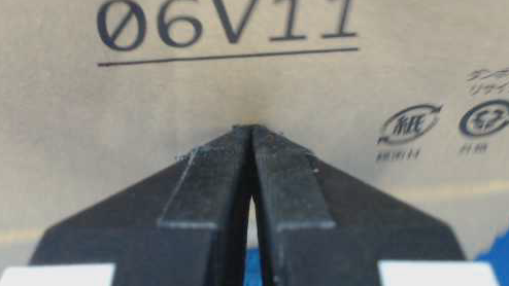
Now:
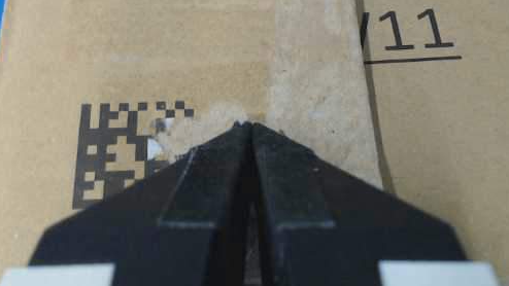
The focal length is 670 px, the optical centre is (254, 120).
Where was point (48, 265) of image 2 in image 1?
on the gripper
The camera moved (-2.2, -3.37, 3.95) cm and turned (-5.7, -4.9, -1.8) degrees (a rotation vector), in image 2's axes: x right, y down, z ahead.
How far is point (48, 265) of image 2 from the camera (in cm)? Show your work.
Same point in image 1: it moves with the camera, so can't triangulate
Estimated depth ≈ 7.5 cm
